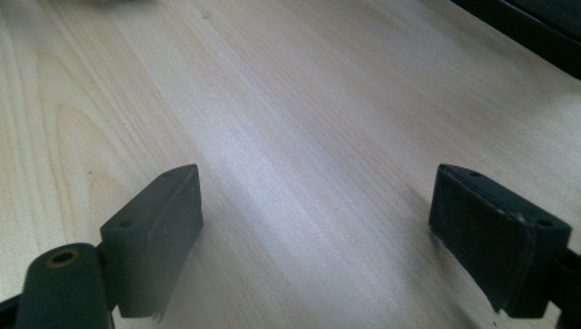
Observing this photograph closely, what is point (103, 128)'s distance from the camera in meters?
0.12

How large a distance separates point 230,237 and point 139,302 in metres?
0.04

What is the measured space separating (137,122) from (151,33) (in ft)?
0.19

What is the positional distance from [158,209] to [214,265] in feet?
0.12

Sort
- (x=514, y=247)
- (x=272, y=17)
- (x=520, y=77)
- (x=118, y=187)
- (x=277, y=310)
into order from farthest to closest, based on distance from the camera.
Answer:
(x=272, y=17), (x=520, y=77), (x=118, y=187), (x=277, y=310), (x=514, y=247)

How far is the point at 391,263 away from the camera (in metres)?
0.10

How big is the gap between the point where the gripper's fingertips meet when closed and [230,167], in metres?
0.03

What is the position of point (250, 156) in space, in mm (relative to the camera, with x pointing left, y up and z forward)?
(15, 3, 116)

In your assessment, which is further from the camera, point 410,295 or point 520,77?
point 520,77

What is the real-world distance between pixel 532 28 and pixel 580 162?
0.223 feet

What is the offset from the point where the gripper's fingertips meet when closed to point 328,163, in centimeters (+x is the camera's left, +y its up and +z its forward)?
(-0.6, 0.9, 0.2)

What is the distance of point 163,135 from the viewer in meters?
0.12

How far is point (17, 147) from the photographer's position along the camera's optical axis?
119 millimetres

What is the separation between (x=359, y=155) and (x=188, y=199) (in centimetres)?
6.6

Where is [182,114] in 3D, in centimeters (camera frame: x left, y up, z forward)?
(4.5, 2.2, 12.6)

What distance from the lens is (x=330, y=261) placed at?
0.10 metres

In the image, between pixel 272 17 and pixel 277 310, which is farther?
pixel 272 17

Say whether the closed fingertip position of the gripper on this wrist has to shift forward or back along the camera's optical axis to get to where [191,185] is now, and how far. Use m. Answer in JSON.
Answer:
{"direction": "back", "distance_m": 0.030}

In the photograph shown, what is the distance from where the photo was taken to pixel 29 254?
3.88 inches

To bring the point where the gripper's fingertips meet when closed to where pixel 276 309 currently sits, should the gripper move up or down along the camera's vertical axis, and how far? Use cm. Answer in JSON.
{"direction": "down", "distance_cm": 3.5}

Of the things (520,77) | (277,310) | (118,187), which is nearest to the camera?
(277,310)

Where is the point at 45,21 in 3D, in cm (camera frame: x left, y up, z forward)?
(13.0, 7.7, 15.8)

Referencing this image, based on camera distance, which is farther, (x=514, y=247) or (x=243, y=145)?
(x=243, y=145)

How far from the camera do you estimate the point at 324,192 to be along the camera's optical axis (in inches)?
4.26

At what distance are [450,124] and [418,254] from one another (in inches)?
2.27

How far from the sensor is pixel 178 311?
0.294 feet

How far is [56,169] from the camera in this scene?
0.11 m
